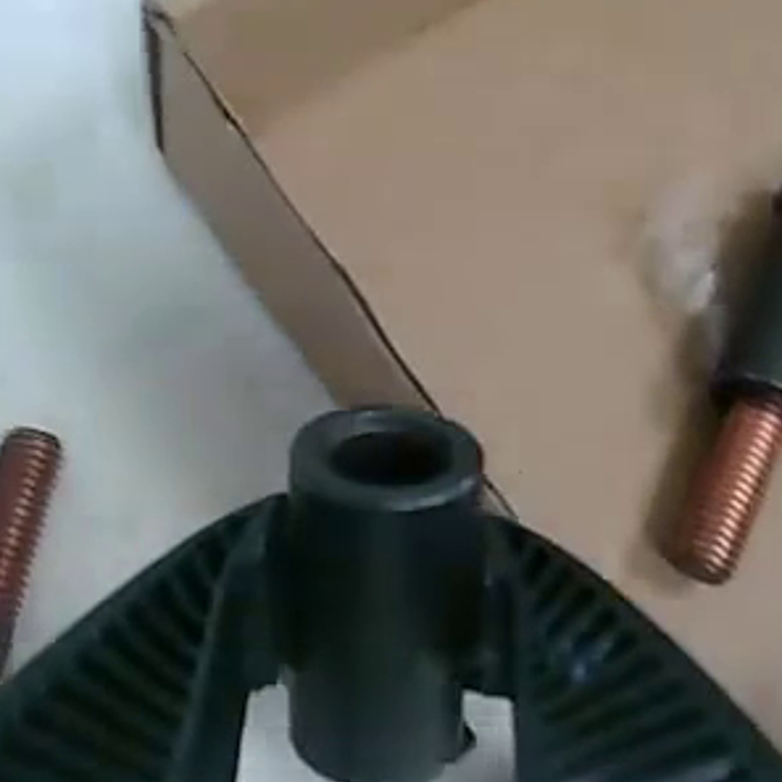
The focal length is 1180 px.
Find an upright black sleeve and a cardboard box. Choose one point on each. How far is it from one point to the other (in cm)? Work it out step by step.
Upright black sleeve: at (380, 585), depth ≈ 11.9 cm
Cardboard box: at (338, 9), depth ≈ 21.4 cm
Gap in the image plane ≈ 8.6 cm
Depth gap = 21.4 - 11.9 = 9.5 cm
Distance = √(gap in the image plane² + depth gap²) = √(8.6² + 9.5²) = 12.8 cm
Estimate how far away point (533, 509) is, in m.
0.21
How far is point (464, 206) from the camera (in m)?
0.23
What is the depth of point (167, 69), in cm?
19.3
